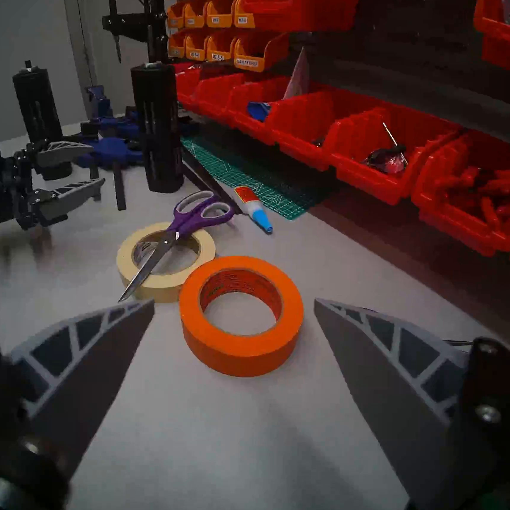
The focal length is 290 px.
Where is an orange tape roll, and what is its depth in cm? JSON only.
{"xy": [232, 355], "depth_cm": 22.3}
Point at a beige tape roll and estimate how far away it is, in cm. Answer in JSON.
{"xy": [161, 287], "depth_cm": 29.3}
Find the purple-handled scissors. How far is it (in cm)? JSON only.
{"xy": [201, 209], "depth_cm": 38.7}
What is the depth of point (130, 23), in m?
0.615
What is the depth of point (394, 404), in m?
0.069
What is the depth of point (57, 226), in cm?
41.3
